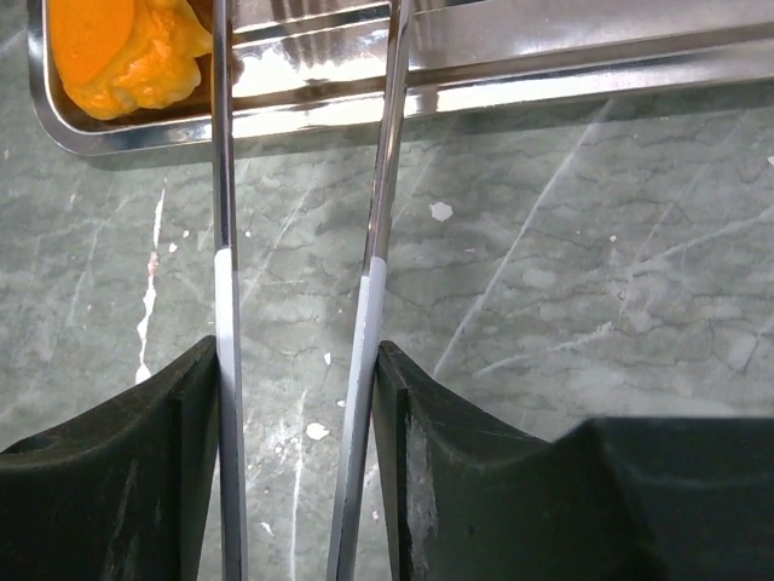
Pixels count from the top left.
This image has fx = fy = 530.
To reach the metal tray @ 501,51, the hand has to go right.
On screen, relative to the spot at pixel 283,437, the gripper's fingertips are higher.
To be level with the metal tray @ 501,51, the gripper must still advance 9 cm.
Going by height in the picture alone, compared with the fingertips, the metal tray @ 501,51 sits higher.
